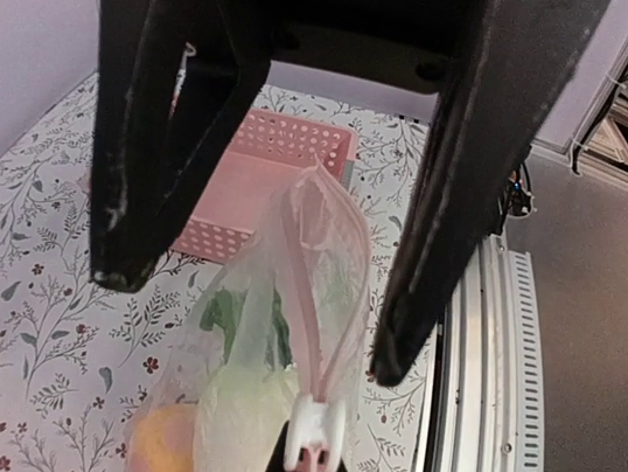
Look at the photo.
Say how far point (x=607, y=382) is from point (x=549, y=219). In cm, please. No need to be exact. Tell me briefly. I get 28 cm.
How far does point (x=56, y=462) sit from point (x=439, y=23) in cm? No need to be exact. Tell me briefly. I get 43 cm.
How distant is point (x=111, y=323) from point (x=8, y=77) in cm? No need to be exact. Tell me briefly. Just about 48 cm.
